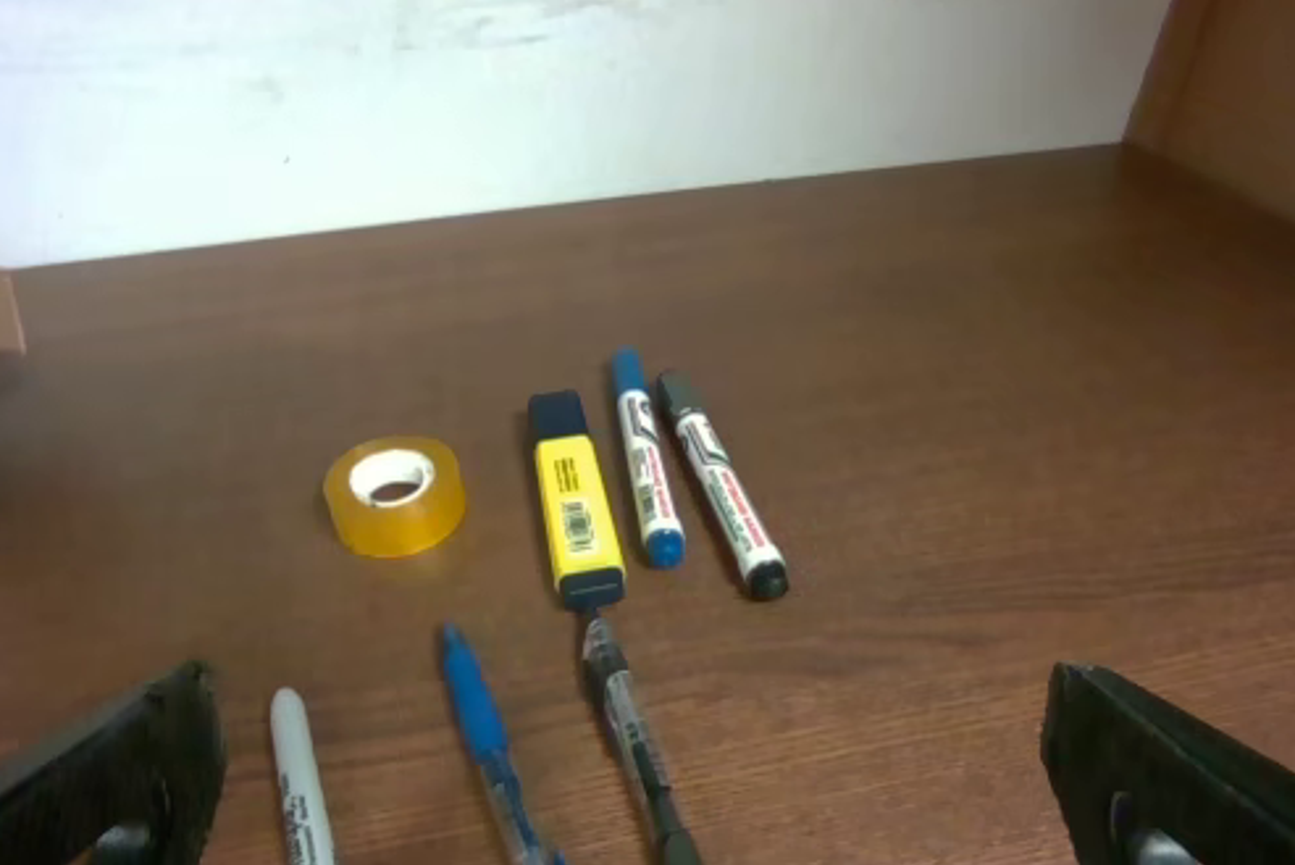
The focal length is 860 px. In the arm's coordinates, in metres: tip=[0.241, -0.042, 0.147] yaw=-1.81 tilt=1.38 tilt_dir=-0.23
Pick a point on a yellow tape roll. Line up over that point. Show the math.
Yellow tape roll: at (395, 498)
Spot straight below the gripper: below the picture
Offset right in the picture ≈ -0.110 m
Offset up in the picture ≈ 0.208 m
Picture right, in the arm's axes = (cos(yaw), sin(yaw)) = (cos(-1.81), sin(-1.81)) = (-0.237, -0.972)
Picture up, in the arm's axes = (-sin(yaw), cos(yaw)) = (0.972, -0.237)
Move = offset right × picture right + offset up × picture up = -0.110 × (-0.237, -0.972) + 0.208 × (0.972, -0.237) = (0.228, 0.058) m
New position = tip + move = (0.241, -0.042) + (0.228, 0.058) = (0.469, 0.016) m
Distance to move = √(0.228² + 0.058²) = 0.235 m
Lined up to begin with (within 0.02 m)? 0.235 ≥ 0.02, so no
